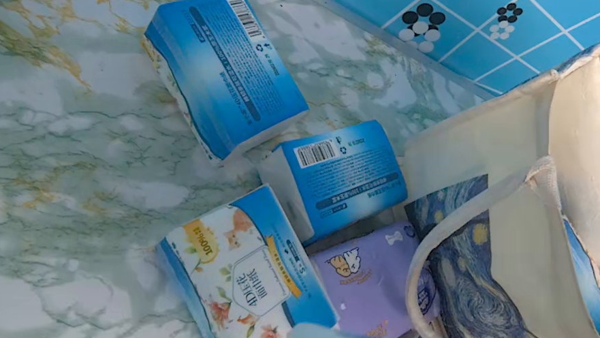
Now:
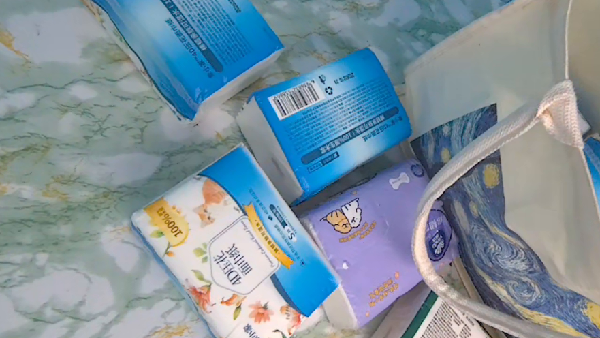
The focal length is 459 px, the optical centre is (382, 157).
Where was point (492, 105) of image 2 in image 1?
[484, 175]
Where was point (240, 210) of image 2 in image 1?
[262, 240]
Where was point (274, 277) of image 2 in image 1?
[284, 304]
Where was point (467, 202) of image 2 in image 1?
[456, 258]
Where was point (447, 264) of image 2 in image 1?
[432, 318]
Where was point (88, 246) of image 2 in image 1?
[115, 259]
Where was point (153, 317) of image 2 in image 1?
[162, 335]
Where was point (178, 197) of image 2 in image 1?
[212, 220]
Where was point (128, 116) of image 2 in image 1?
[166, 149]
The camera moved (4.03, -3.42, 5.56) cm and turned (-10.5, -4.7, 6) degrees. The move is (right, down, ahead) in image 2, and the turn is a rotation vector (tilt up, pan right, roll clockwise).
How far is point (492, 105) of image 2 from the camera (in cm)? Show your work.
Same point in image 1: (484, 175)
Lens distortion: small
Corrected for the turn = (484, 175) rotated by (10.5, 4.7, -6) degrees = (523, 77)
Shift in x = 523 - 492 = 31 px
Pixels from centre = 523 - 382 = 141 px
Depth = (focal length * move right - pixels from centre * move ahead) / shift = (459 * 4.03 - 141 * 5.56) / 31 = (1849.77 - 783.96) / 31 = 1065.81 / 31 = 34.4 cm
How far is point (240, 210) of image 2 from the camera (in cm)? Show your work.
Same point in image 1: (262, 240)
Lens distortion: small
Corrected for the turn = (262, 240) rotated by (10.5, 4.7, -6) degrees = (308, 164)
Shift in x = 308 - 240 = 68 px
Pixels from centre = 308 - 382 = -74 px
Depth = (focal length * move right - pixels from centre * move ahead) / shift = (459 * 4.03 - (-74) * 5.56) / 68 = (1849.77 - (-411.44)) / 68 = 2261.21 / 68 = 33.3 cm
